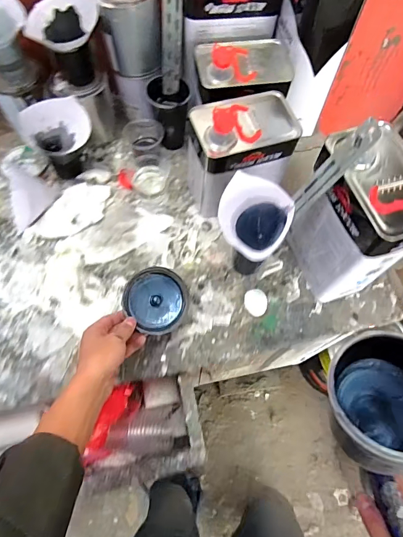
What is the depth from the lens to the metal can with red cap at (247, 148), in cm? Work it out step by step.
Edges: (215, 102), (215, 217)
Actual size parallel to the image plane ≈ 20.7 cm
Size in pixels = 217 - 102 = 115 px
Focal length ≈ 360 px
Distance from the camera = focal length * actual size / size in pixels = 360 * 20.7 / 115 = 64.8 cm
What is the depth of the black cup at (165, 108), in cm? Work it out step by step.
Edges: (180, 79), (180, 148)
Actual size parallel to the image plane ≈ 14.1 cm
Size in pixels = 148 - 79 = 69 px
Distance from the camera = focal length * actual size / size in pixels = 360 * 14.1 / 69 = 73.6 cm
